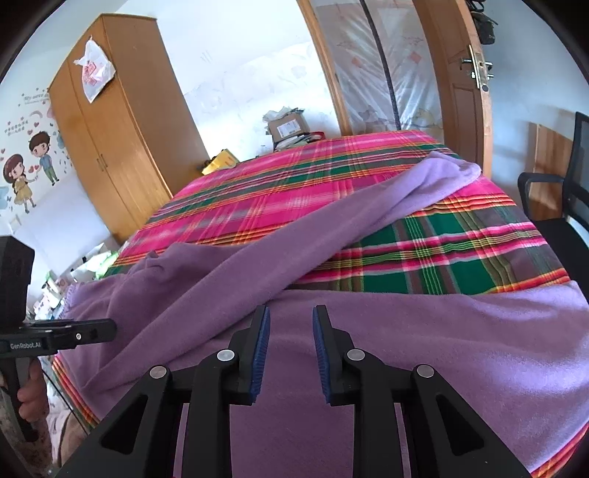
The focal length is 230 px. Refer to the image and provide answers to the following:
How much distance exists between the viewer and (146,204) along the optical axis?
1.152m

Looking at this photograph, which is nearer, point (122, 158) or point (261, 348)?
point (261, 348)

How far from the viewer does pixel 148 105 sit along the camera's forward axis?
35.19 inches

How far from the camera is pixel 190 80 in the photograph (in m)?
1.112

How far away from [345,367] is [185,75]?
179.6cm

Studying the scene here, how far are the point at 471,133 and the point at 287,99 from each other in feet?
3.496

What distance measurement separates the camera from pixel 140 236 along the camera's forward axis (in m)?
0.476

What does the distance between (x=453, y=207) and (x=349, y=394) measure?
0.812ft

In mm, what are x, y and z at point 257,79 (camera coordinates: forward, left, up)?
(1111, 229, 1082)

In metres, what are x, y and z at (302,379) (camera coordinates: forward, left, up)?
(0.128, -0.005, -0.081)

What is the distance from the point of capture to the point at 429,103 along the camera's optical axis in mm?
1215

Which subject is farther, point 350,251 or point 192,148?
point 192,148

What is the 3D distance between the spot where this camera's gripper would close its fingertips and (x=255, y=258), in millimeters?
76

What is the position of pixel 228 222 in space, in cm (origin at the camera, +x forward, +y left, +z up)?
(35.0, 10.4, 4.7)

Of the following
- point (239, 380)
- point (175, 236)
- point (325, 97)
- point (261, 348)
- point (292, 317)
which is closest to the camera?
point (239, 380)

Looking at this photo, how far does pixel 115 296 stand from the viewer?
0.602 ft

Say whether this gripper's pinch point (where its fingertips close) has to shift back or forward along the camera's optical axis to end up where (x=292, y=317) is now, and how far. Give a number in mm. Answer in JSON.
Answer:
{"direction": "forward", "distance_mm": 37}

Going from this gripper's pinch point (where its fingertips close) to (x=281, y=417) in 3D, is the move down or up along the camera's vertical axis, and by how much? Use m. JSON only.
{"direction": "down", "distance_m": 0.065}

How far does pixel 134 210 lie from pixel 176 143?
50.5 cm

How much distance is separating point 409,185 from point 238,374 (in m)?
0.256

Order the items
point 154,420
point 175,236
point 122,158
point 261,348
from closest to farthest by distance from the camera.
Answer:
1. point 154,420
2. point 261,348
3. point 175,236
4. point 122,158

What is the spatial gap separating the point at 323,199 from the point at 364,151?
0.221 metres

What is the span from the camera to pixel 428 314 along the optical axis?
133 mm

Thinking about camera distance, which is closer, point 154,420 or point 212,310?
point 154,420

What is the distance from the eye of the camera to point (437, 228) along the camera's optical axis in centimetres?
20.1

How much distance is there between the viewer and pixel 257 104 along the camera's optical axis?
1.222 m

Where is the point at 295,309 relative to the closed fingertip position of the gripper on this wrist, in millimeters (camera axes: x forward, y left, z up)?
(42, 0, -7)
